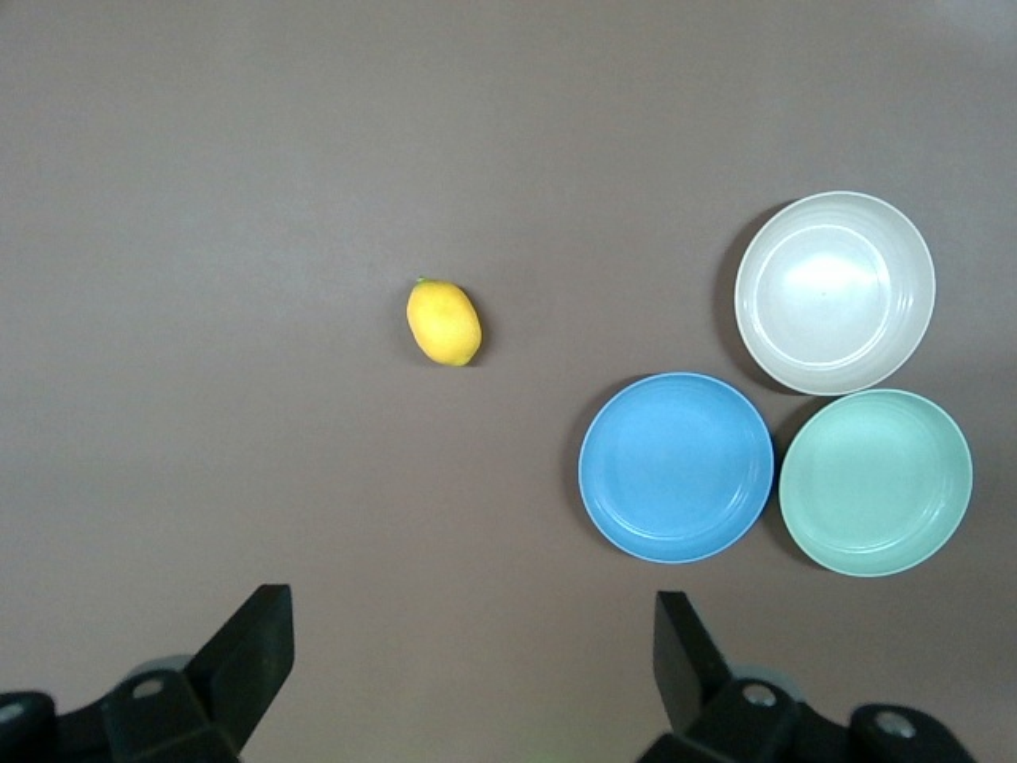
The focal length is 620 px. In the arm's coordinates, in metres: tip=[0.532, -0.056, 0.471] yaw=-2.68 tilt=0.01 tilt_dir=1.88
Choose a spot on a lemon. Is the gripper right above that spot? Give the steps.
Lemon: pixel (442, 318)
Where the gripper would land: (504, 404)
Error right in the image ≈ -0.053 m
Error up in the image ≈ 0.088 m
Image right, in the arm's axes = (cos(yaw), sin(yaw)) = (cos(-2.68), sin(-2.68)) = (-0.895, -0.445)
Image up, in the arm's axes = (-sin(yaw), cos(yaw)) = (0.445, -0.895)
Move = error right × image right + error up × image up = -0.053 × (-0.895, -0.445) + 0.088 × (0.445, -0.895) = (0.087, -0.055) m
Target = tip + move = (0.532, -0.056) + (0.087, -0.055) = (0.619, -0.111) m
Length of the move = √(0.087² + (-0.055)²) = 0.103 m
Lined up (within 0.02 m)? 0.103 ≥ 0.02, so no
